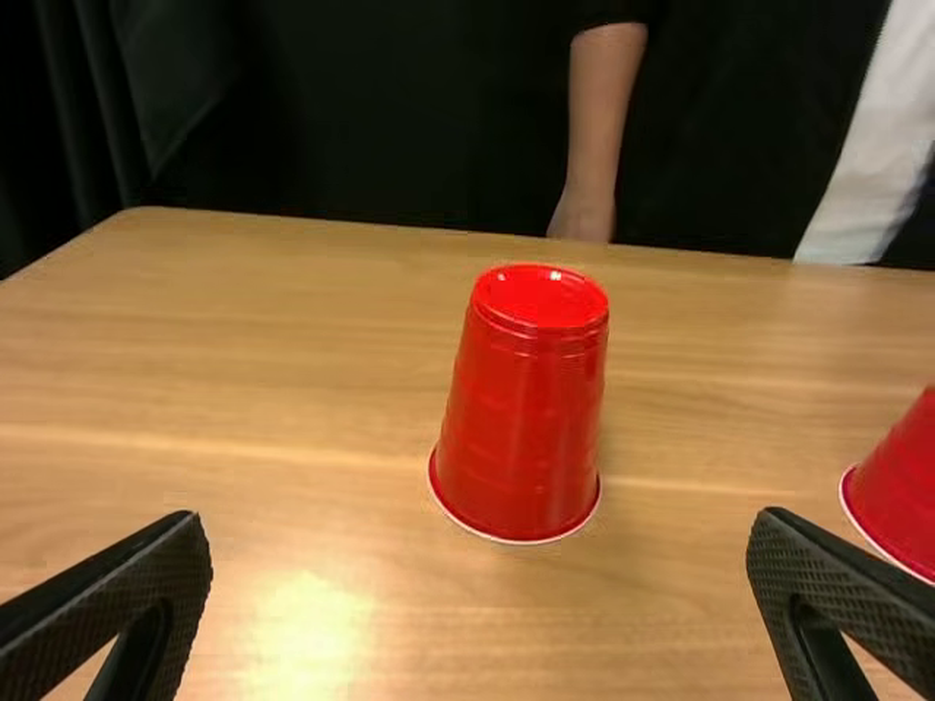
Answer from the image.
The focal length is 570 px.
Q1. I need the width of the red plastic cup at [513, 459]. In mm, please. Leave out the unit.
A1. 70

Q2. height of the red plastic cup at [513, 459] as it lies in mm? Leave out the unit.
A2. 113

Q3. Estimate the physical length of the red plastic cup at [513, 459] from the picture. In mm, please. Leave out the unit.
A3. 134

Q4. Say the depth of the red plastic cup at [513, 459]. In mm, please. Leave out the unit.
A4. 259

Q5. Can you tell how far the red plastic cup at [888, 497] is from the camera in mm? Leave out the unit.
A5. 288

